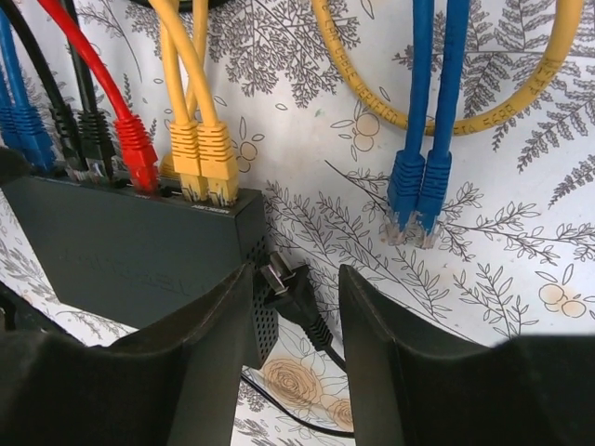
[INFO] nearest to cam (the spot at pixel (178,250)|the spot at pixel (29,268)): the spot at pixel (178,250)
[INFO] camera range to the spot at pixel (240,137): 0.181m
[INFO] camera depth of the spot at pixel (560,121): 0.130m
